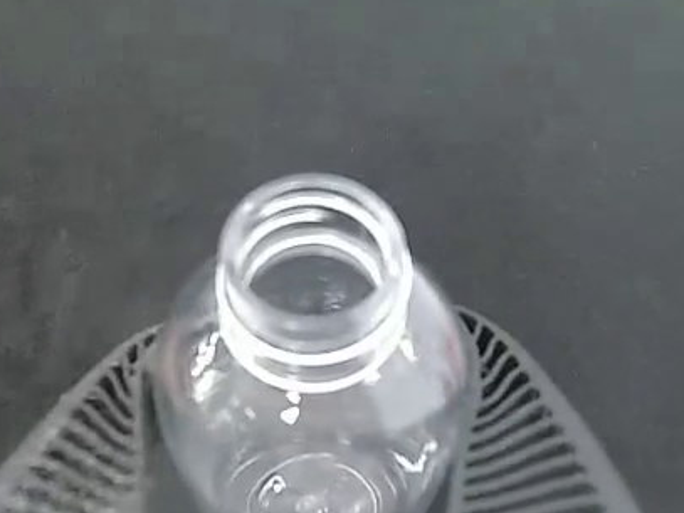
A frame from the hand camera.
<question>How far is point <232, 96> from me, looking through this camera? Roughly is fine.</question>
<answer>9 in</answer>
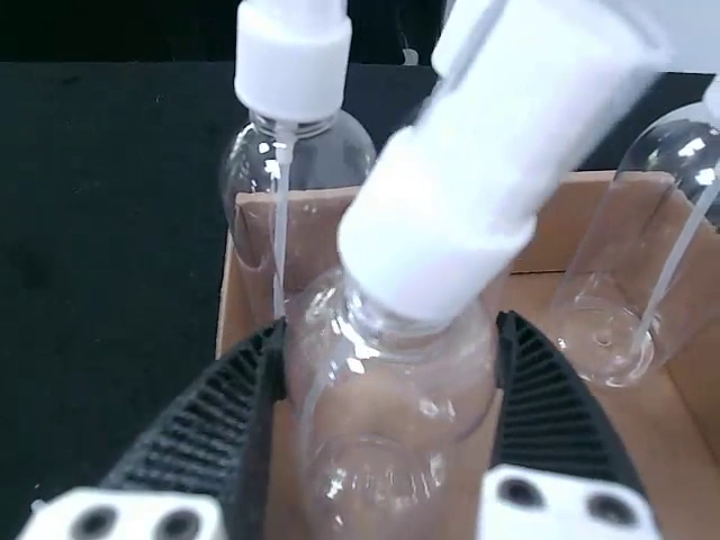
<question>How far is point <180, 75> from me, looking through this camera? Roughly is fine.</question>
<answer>14 in</answer>
